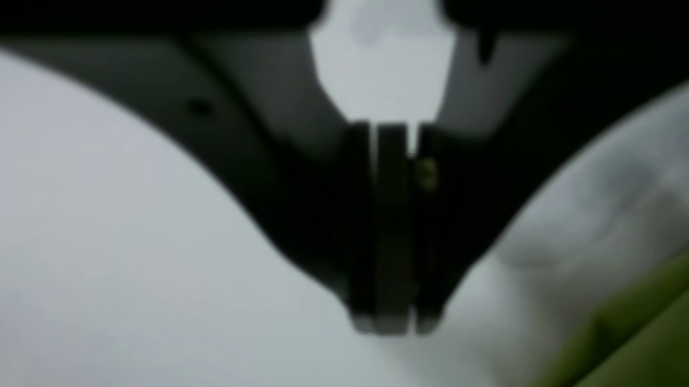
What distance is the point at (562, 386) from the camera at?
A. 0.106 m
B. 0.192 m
B
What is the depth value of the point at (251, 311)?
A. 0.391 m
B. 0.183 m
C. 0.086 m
B
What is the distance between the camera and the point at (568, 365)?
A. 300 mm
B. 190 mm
B
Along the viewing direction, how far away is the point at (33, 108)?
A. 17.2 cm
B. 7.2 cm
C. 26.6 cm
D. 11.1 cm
A
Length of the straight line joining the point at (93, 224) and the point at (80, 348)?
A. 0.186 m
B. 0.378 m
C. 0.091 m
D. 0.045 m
D
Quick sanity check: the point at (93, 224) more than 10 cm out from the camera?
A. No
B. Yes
B
